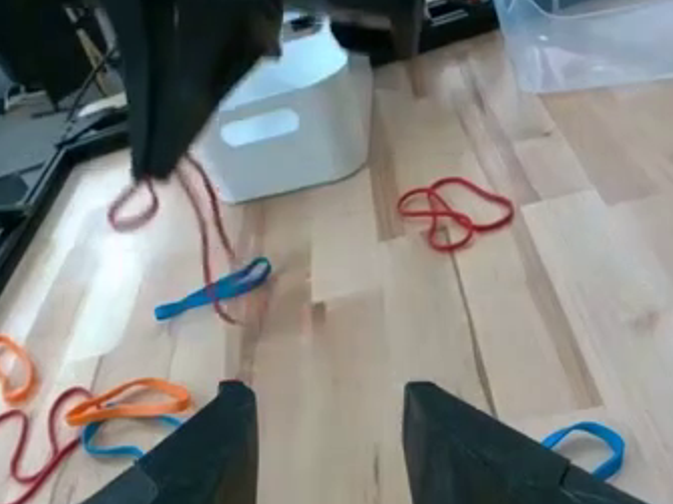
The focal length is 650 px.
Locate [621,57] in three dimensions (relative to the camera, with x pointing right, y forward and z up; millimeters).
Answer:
(193, 474, 132)

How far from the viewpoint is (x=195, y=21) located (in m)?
0.25

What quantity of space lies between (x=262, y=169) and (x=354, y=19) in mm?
247

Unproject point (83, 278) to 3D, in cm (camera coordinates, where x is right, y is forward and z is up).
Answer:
(-20.0, 49.6, -2.0)

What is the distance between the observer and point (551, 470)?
0.07m

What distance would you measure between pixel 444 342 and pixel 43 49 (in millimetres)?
3736

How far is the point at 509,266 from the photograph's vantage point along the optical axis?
36.8 cm

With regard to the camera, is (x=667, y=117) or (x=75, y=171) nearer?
(x=667, y=117)

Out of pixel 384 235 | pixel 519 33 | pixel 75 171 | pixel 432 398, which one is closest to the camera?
pixel 432 398

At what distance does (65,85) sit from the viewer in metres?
3.60

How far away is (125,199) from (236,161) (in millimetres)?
156

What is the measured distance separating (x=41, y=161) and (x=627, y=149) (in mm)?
3251

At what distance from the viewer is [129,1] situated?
0.25m

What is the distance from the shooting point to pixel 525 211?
1.316ft

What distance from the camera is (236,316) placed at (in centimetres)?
40.3

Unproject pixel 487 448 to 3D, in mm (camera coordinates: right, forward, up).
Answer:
(18, 80, -24)

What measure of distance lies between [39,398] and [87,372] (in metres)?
0.03

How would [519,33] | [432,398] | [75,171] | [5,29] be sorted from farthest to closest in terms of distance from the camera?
[5,29] → [75,171] → [519,33] → [432,398]

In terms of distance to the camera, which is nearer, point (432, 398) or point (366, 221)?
point (432, 398)

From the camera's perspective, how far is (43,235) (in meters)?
0.58

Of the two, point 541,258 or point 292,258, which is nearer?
point 541,258

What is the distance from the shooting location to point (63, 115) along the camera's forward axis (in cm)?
367.0

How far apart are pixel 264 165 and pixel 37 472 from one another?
26.2 centimetres
